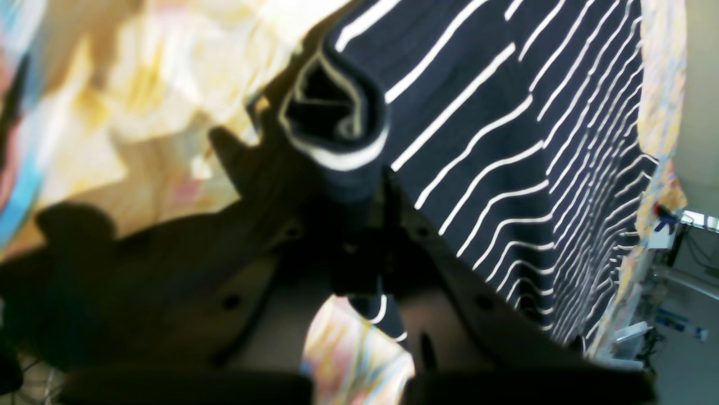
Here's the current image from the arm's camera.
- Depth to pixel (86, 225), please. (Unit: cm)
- 8.0 centimeters
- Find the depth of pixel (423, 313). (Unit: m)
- 0.081 meters
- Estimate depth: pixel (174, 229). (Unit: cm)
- 9.4 centimeters
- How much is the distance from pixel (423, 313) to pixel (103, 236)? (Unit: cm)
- 9.0 centimeters
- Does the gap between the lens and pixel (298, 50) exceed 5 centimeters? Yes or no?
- yes
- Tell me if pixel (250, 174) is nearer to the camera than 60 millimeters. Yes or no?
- no
